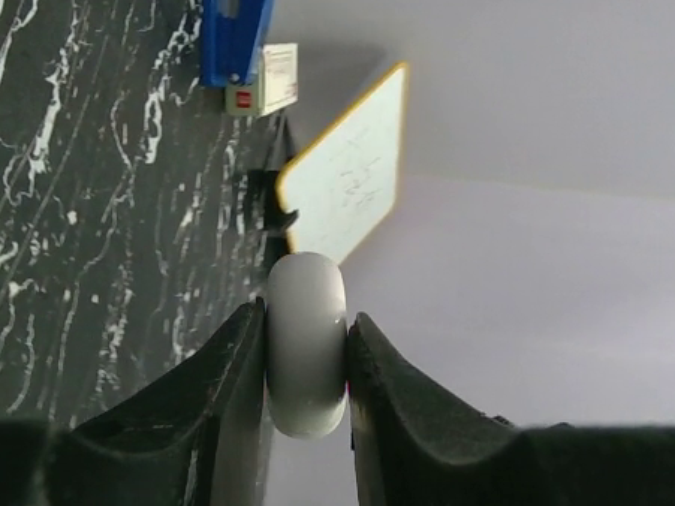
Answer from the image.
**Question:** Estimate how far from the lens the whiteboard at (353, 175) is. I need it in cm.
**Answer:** 71.2 centimetres, roughly.

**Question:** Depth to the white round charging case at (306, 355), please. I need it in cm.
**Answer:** That's 13.7 centimetres.

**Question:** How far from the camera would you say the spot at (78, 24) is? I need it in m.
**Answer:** The spot at (78, 24) sits about 0.256 metres away.

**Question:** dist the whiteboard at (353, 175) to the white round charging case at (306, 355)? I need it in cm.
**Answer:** Close to 58.8 centimetres.

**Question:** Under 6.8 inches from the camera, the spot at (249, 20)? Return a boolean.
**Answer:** False

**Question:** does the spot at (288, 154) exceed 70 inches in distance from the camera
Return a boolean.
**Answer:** False

